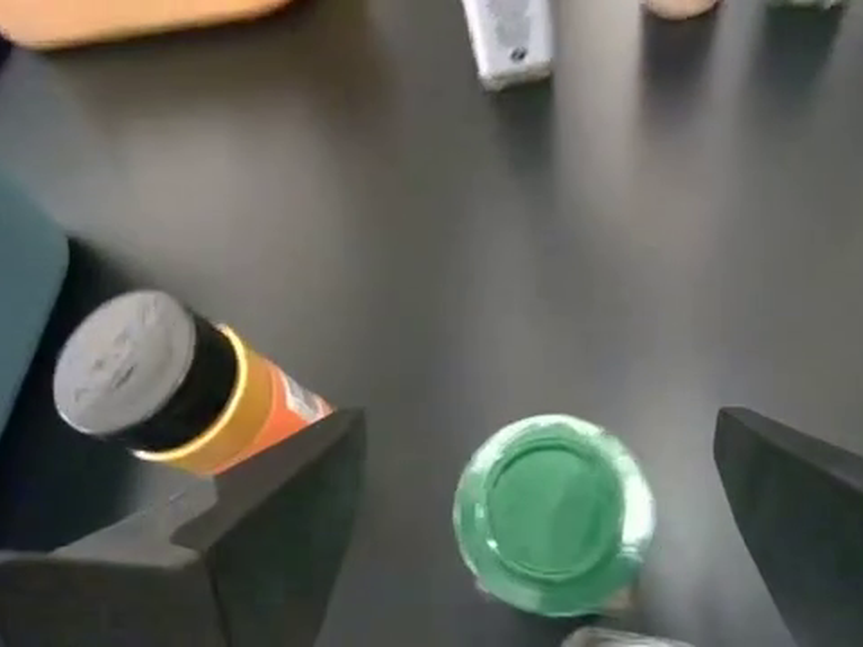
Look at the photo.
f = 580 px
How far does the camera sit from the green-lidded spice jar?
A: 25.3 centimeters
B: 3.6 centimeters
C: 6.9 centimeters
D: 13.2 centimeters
D
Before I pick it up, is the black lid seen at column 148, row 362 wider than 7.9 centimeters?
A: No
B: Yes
A
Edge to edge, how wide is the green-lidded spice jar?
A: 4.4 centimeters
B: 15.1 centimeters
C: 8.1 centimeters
A
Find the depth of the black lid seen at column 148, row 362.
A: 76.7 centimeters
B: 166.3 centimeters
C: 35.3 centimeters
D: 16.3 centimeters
D
